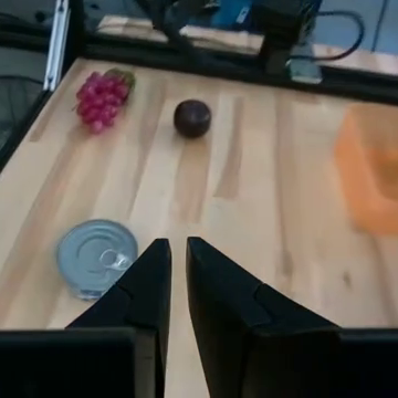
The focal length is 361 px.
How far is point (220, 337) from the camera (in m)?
0.073
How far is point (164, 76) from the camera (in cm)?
65.1
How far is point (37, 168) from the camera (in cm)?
49.1
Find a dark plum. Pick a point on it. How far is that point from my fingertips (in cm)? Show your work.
Where the fingertips would meet: pixel (186, 257), depth ≈ 10.9 cm
Dark plum: pixel (191, 119), depth ≈ 51.1 cm
Ahead = object depth − fingertip depth = 51.1 − 10.9 = 40.2 cm
Right of the fingertips ≈ 4.7 cm
Down from the fingertips ≈ -12.8 cm
Distance = √(ahead² + right² + down²) = √(40.2² + 4.7² + (-12.8)²) = 42.4 cm
